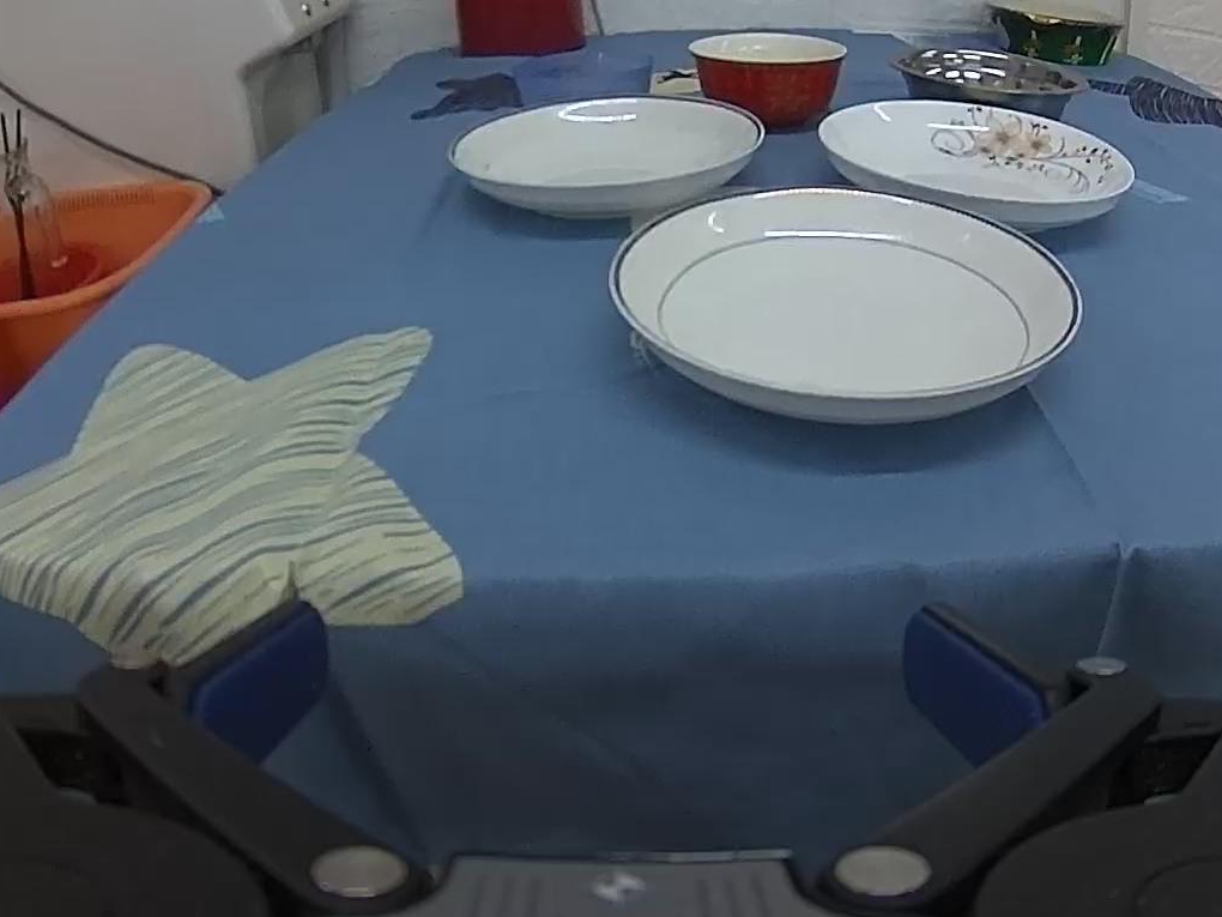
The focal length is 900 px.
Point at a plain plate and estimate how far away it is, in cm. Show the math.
Location: (814, 303)
Opposite edges: (611, 281), (1075, 331)
Span in the image = sqrt((1075 - 611)**2 + (331 - 281)**2) = 467 px
Physical span ~ 17.2 cm
Distance = focal length * physical span / span in the image = 900 * 17.2 / 467 = 33.1 cm
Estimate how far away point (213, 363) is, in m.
0.36
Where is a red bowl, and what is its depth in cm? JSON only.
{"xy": [780, 76], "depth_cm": 54.6}
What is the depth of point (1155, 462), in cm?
26.5
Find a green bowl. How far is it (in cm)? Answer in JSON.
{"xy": [1053, 37], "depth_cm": 81.8}
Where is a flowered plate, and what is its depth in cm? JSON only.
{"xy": [1014, 168], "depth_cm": 49.7}
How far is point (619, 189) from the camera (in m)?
0.42
